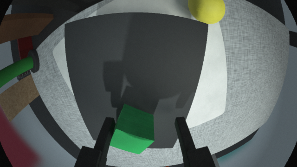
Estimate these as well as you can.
[request] fingertips—the ball near (207,10) distance? Tell me briefly.
[reply] About 18.8 centimetres.
